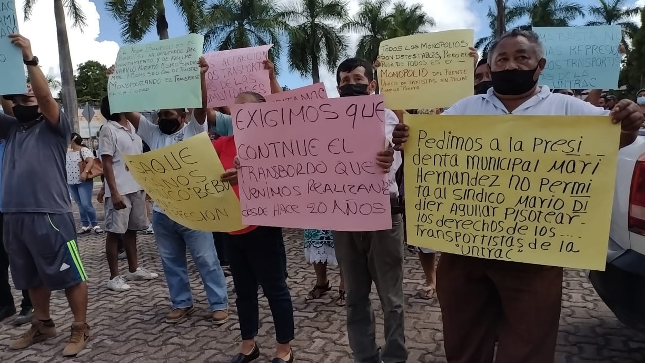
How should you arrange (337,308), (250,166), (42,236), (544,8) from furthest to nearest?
(544,8) → (337,308) → (42,236) → (250,166)

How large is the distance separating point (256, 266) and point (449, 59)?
2424 millimetres

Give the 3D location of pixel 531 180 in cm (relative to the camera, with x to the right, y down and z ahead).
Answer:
(91, 0, 205)

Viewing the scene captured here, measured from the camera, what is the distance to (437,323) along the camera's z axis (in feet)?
12.5

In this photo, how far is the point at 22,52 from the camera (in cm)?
325

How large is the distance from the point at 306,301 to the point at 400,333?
178 cm

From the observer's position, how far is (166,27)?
23101 mm

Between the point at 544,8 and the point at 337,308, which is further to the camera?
the point at 544,8

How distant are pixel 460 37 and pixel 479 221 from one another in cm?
241

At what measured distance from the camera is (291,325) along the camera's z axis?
318cm

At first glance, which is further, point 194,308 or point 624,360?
point 194,308

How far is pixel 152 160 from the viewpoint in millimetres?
2939

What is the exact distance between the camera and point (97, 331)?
408 cm

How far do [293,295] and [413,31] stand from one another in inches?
1399

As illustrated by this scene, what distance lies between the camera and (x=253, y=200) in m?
2.73

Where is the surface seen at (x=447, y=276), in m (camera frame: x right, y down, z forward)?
(0.62, 0.47, 2.35)

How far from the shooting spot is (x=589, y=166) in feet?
6.40

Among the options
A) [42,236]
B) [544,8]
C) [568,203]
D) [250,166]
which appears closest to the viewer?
[568,203]

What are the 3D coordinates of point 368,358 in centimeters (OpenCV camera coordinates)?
(29, 110, 294)

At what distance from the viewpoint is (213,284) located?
13.7ft

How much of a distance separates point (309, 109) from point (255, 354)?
71.3 inches

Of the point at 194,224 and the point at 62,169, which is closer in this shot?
the point at 194,224

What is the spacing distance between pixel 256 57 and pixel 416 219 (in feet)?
7.52
